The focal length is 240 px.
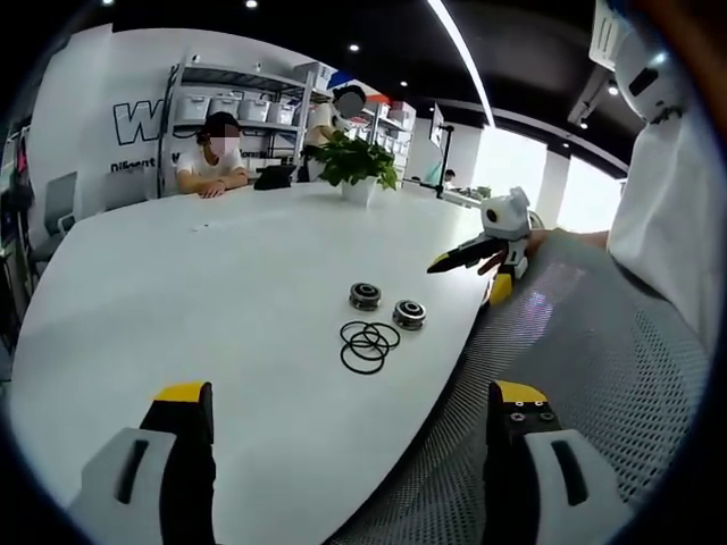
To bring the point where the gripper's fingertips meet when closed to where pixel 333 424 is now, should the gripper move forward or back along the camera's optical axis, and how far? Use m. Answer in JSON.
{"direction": "forward", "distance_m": 0.045}

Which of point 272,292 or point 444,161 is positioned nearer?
point 272,292

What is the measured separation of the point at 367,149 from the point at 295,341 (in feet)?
2.803

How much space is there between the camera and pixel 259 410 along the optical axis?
6.17 inches

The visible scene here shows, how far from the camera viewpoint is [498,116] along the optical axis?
12.651ft

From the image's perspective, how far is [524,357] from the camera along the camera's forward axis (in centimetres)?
18.4

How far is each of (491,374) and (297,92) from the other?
10.770ft

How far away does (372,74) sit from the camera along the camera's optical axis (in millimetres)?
3200

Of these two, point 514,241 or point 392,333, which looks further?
point 514,241

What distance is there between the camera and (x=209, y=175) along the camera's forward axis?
41.05 inches

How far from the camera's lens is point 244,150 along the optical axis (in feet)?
7.943

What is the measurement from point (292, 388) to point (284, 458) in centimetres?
6.6

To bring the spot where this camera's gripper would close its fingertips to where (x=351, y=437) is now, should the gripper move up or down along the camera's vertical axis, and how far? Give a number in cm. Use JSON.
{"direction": "down", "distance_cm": 6.4}

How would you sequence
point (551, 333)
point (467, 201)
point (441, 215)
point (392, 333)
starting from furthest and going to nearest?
point (467, 201)
point (441, 215)
point (392, 333)
point (551, 333)

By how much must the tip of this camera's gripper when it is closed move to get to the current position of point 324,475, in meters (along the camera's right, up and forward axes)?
(-0.027, -0.077, 0.004)

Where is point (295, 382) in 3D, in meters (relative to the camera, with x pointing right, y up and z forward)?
(-0.055, -0.093, 0.191)

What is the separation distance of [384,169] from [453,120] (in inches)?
220.12

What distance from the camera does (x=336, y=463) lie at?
130 mm

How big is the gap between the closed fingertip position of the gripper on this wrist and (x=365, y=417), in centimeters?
7.8

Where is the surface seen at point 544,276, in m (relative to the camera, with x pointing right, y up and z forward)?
(0.255, -0.001, 0.255)

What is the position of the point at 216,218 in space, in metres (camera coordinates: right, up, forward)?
(-0.385, 0.156, 0.557)

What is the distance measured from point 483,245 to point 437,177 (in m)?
2.043

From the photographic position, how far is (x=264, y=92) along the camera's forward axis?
7.105 ft

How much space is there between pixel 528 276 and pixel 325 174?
85.3cm

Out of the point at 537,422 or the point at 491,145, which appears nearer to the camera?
the point at 537,422

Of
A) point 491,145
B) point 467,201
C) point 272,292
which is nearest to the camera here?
point 272,292

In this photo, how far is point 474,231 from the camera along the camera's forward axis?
0.936 m
